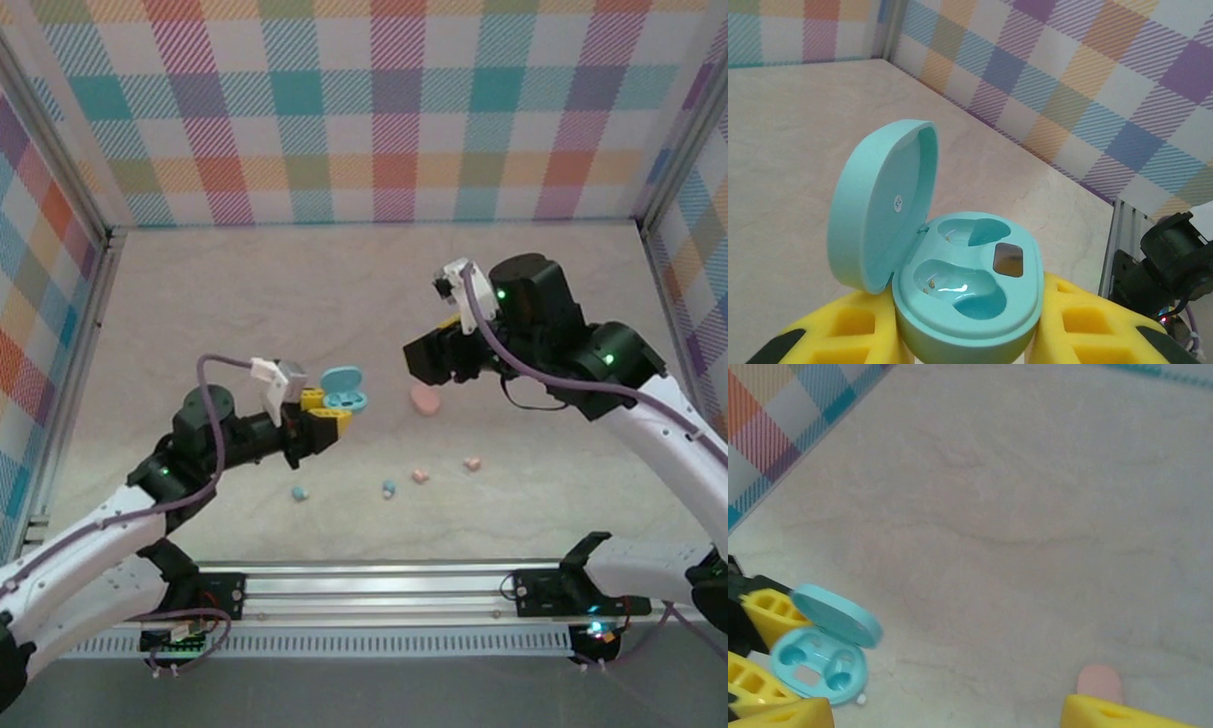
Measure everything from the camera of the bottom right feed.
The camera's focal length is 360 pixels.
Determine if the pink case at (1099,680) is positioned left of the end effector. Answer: no
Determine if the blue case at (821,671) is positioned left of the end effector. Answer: yes
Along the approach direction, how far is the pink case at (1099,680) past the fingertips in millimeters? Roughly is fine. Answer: approx. 201 millimeters
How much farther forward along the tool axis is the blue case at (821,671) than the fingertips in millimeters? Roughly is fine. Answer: approx. 90 millimeters
